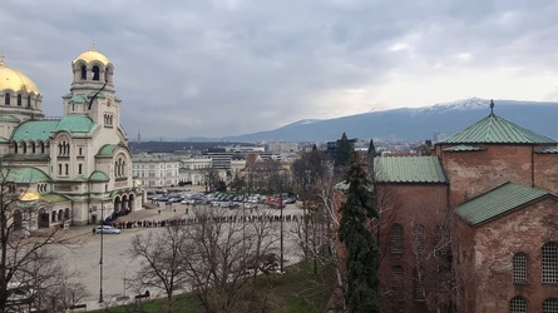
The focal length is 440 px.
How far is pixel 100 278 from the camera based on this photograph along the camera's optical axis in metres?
25.0

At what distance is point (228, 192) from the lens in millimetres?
71038

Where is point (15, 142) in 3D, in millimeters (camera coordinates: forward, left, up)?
(47321, 27366, 1560)

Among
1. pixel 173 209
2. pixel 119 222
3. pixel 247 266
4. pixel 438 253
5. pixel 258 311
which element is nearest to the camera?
pixel 258 311

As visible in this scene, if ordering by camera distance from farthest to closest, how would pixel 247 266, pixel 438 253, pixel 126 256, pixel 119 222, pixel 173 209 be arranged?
1. pixel 173 209
2. pixel 119 222
3. pixel 126 256
4. pixel 247 266
5. pixel 438 253

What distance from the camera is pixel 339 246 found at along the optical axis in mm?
19906

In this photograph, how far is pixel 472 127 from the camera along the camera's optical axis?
63.1 ft

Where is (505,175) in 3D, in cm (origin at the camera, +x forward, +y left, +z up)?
(1789, -948, -80)

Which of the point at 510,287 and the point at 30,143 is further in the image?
the point at 30,143

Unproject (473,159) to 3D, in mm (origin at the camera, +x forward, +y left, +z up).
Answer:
(18225, -8253, -128)

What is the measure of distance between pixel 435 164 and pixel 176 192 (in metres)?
64.5

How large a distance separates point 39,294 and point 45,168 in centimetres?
3158

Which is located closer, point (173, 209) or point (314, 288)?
point (314, 288)

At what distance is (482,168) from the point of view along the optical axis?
18113mm

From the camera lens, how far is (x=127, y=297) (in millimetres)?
23796

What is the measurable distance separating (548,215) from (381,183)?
6.94 meters

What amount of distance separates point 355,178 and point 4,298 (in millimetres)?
13056

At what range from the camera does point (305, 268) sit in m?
28.3

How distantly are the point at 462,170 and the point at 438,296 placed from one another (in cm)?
552

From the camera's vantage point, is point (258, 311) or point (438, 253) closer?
point (258, 311)

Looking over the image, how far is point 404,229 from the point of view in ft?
62.7

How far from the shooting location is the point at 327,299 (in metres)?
22.4

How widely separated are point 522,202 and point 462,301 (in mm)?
4265
